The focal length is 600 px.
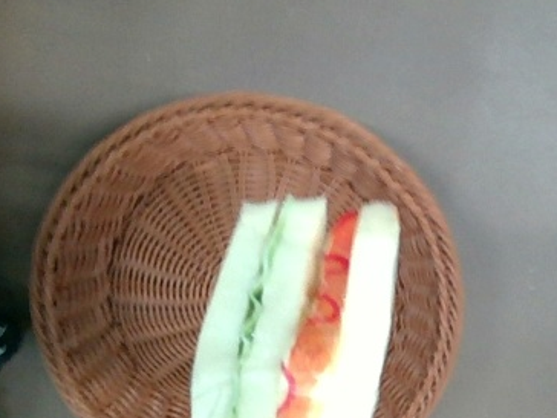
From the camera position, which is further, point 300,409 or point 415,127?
point 415,127

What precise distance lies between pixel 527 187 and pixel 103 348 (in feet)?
1.096

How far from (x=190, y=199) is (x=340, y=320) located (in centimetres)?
30.2

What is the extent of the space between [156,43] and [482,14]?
223mm

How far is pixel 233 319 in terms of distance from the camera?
5.75 inches

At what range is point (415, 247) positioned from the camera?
401mm

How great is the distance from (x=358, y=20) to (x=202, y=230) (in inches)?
7.09

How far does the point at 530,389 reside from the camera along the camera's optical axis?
1.481ft

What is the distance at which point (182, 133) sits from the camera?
1.313ft

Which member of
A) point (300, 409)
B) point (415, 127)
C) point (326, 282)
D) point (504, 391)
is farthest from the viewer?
point (504, 391)

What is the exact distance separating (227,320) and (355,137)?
247mm

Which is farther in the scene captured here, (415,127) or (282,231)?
(415,127)

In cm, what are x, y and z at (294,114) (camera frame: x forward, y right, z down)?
(37.7, 1.1, -5.8)

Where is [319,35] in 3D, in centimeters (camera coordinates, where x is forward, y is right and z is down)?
(42.0, 2.9, -11.7)

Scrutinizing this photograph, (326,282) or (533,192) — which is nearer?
(326,282)

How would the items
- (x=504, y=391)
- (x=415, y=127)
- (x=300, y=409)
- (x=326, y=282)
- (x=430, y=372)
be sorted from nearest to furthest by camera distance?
(x=300, y=409) → (x=326, y=282) → (x=430, y=372) → (x=415, y=127) → (x=504, y=391)

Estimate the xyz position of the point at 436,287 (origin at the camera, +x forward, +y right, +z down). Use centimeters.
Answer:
(39.2, 10.7, 5.3)

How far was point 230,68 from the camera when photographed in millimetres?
429

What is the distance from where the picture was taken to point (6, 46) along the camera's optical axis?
1.445 ft

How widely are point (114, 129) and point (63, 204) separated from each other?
0.070m

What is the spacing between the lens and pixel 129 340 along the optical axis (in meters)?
0.454

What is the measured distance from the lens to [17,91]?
0.445 meters

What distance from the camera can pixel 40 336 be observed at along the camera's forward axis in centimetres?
41.5
